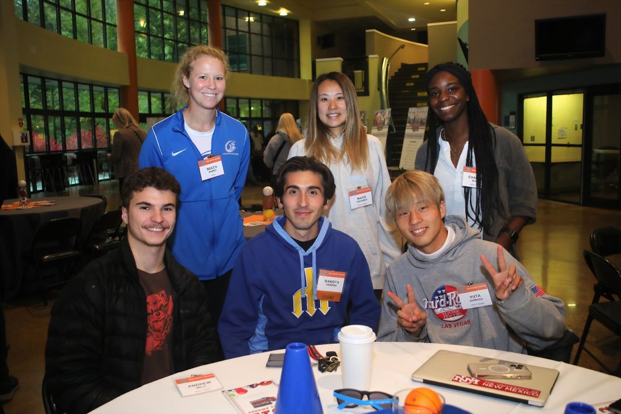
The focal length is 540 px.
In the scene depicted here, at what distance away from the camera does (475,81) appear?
9352mm

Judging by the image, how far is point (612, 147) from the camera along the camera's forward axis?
9.66 m

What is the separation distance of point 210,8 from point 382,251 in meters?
17.3

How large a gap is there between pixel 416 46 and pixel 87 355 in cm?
2283

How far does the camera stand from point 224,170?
244 cm

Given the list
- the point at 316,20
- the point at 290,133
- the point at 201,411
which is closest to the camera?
the point at 201,411

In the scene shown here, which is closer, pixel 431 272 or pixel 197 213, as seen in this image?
pixel 431 272

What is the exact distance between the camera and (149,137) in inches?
93.8

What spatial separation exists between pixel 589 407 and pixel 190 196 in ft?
5.92

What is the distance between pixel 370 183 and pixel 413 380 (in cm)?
136

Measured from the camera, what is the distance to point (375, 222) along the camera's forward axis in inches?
106

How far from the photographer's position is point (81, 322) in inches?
67.9

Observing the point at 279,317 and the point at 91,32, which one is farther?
the point at 91,32

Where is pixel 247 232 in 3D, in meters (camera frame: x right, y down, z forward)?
(-0.44, 0.18, 3.78)

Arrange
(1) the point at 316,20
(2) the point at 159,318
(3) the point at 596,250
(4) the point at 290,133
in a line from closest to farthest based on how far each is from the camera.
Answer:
(2) the point at 159,318 < (3) the point at 596,250 < (4) the point at 290,133 < (1) the point at 316,20

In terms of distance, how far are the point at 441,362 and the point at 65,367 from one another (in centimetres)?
114

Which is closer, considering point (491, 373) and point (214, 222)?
point (491, 373)

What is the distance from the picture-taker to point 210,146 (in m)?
2.45

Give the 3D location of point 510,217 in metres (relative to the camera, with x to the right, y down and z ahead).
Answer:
(0.94, 0.05, 2.52)

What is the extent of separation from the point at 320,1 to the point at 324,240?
21.1 metres

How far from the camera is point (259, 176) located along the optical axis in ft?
52.0

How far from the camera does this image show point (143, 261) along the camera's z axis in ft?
6.39

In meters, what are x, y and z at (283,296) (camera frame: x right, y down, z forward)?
(-0.11, 0.35, 2.12)
